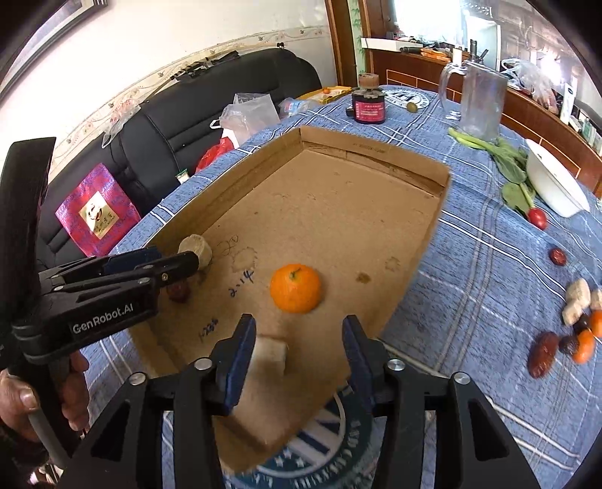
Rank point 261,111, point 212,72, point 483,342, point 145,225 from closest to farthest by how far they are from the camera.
point 483,342 → point 145,225 → point 261,111 → point 212,72

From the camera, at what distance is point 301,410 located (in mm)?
130

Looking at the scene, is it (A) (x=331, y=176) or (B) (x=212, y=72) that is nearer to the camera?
(A) (x=331, y=176)

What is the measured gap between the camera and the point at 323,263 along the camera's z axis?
189mm

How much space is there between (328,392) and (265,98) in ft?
2.870

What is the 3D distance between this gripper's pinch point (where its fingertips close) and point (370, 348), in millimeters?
52

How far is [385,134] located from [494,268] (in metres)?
0.247

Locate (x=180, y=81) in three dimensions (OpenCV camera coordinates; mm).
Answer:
(-555, -845, 742)

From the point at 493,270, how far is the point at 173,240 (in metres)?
0.317

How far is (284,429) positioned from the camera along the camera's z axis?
12.3 centimetres

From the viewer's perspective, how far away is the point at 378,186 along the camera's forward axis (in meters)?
0.234

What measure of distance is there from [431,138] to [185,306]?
1.315ft

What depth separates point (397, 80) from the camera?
775mm

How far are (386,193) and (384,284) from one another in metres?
0.109

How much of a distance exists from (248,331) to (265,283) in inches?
3.40

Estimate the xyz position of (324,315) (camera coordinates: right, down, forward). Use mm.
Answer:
(20, 41, 165)

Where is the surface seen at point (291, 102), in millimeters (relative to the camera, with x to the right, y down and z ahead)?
(-27, -692, 845)

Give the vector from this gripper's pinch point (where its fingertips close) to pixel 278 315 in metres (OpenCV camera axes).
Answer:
(-0.015, 0.005, 0.041)

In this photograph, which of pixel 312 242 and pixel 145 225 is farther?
pixel 145 225

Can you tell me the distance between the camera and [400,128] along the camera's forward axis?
1.002ft

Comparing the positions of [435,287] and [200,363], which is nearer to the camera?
[200,363]

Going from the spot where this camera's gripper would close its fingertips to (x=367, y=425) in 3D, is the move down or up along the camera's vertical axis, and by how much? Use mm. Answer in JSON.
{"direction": "down", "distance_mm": 72}

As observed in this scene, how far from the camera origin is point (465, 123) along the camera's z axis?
0.261m

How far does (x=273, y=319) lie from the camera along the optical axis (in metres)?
0.168

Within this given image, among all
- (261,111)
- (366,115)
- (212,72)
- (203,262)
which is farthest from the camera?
(212,72)

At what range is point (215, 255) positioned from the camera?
215mm

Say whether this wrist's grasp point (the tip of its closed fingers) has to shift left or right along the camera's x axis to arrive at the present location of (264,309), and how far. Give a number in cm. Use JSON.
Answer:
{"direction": "left", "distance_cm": 2.7}
